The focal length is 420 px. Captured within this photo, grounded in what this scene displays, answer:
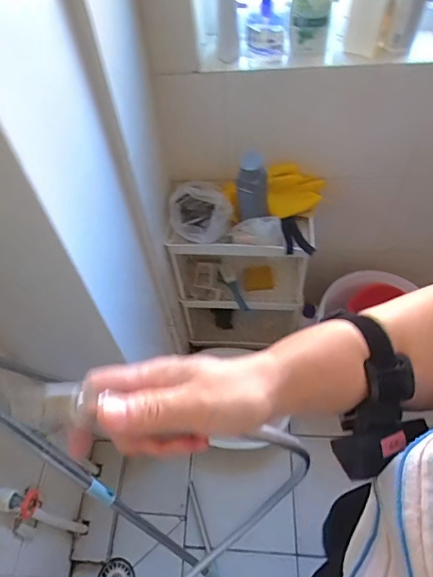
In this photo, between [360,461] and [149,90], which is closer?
[360,461]

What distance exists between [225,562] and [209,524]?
0.100 m

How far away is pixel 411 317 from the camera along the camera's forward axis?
0.313 metres

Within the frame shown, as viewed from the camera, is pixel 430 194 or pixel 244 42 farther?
pixel 430 194

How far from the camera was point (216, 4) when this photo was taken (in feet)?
2.724

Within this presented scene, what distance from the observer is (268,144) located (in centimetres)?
111.5

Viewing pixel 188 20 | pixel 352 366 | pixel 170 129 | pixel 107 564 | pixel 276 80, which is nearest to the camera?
pixel 352 366

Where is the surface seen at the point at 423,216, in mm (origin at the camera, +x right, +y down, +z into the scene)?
(641, -227, 1305)

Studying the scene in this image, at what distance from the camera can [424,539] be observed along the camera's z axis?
24.0cm

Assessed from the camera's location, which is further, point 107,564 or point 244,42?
point 107,564

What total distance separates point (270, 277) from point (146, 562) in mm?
892

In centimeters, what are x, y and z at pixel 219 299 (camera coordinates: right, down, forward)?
(0.9, 3.0, 125.6)

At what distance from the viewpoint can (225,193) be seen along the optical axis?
1063mm

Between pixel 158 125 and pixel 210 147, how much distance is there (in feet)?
0.468

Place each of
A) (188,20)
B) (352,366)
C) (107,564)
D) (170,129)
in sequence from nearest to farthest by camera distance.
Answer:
1. (352,366)
2. (188,20)
3. (170,129)
4. (107,564)

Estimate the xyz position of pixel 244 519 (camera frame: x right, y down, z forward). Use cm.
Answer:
(7.5, 64.0, 123.3)

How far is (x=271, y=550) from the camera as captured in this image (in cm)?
119.4

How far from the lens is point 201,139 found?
3.359ft

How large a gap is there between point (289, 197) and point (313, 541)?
0.927m

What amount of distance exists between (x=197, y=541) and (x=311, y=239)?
0.889 meters

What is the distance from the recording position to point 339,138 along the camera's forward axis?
114.0 cm

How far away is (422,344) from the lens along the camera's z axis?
1.024 feet

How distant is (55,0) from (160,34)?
0.353 m
